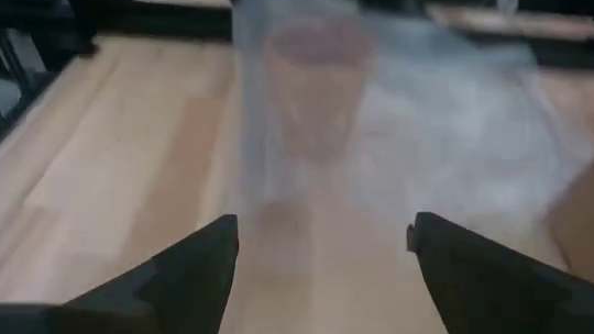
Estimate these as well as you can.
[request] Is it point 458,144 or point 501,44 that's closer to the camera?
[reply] Point 458,144
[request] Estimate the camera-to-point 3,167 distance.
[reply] 29.0 cm
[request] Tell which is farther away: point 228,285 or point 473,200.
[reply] Point 473,200
